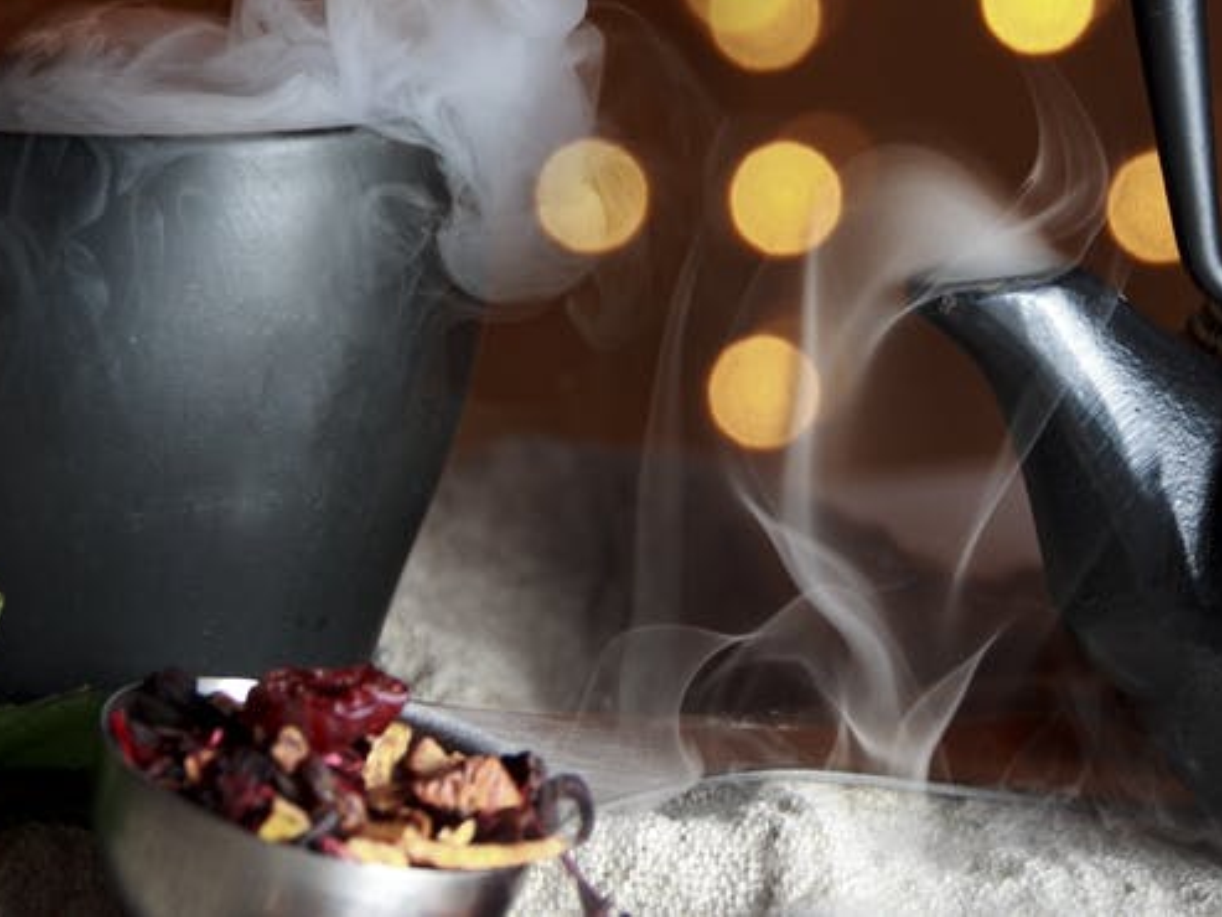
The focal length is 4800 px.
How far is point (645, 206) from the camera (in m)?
0.69
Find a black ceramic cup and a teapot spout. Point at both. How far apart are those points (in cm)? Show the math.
Black ceramic cup: at (53, 358), depth ≈ 60.6 cm
Teapot spout: at (1099, 447), depth ≈ 60.8 cm
Offset in the image plane ≈ 13.3 cm
Depth offset = 60.8 - 60.6 = 0.2 cm
Straight-line distance = √(offset in the image plane² + depth offset²) = √(13.3² + 0.2²) = 13.3 cm
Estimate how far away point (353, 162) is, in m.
0.62
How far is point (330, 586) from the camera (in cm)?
63.9
